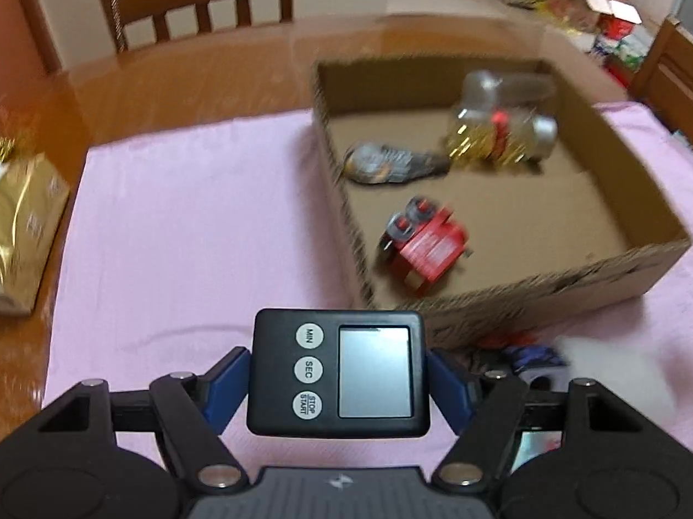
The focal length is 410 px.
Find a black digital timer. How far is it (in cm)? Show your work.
Location: (338, 373)
Edge pixels: (248, 372), (427, 377)
Apparent span = sqrt((427 - 248)**2 + (377 - 372)**2) = 179 px
Actual span ~ 6.1 cm
Distance from the camera = focal length * actual span / apparent span = 410 * 6.1 / 179 = 14.0 cm
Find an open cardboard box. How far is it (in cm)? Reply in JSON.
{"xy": [538, 293], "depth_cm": 20.6}
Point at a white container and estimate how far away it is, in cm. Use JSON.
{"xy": [615, 373], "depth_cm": 19.8}
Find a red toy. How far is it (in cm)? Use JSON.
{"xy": [425, 246], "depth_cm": 25.0}
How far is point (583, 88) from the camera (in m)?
0.463
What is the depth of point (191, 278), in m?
0.285
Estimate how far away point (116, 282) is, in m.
0.282
